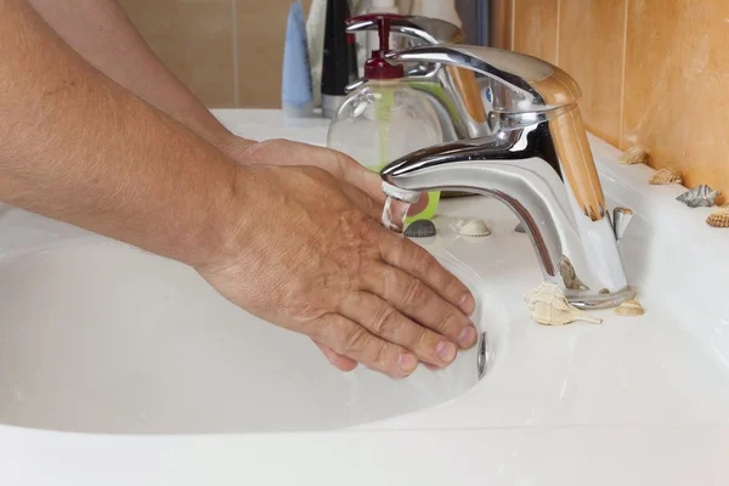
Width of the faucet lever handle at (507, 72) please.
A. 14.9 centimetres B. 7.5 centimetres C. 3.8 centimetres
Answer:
C
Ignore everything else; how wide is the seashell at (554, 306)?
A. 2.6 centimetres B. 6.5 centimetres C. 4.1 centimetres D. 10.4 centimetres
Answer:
A
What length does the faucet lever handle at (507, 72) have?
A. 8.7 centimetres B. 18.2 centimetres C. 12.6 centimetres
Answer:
C
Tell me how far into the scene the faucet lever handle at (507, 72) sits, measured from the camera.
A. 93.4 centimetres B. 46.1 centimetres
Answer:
A
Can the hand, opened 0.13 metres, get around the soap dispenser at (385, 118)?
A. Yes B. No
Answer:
A
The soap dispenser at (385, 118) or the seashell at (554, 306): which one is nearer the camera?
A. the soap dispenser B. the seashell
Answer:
B
